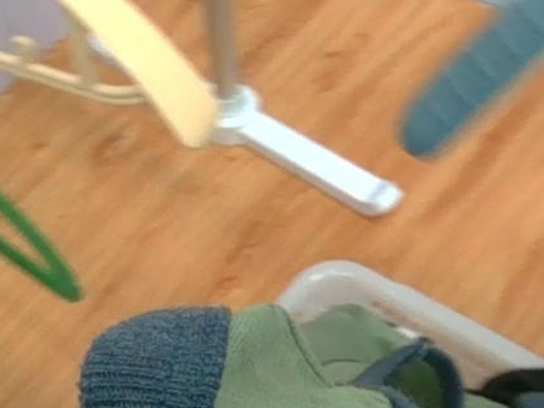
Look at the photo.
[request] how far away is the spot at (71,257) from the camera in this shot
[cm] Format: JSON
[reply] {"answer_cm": 75.4}
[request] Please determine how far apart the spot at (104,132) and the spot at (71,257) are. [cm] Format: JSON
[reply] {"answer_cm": 14.8}
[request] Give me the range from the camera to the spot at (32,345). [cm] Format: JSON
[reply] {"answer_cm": 70.3}
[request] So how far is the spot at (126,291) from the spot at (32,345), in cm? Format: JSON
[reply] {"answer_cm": 9.5}
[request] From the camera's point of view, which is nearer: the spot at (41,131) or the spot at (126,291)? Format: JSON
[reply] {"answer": "spot at (126,291)"}
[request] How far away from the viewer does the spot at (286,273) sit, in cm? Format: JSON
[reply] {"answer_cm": 73.6}
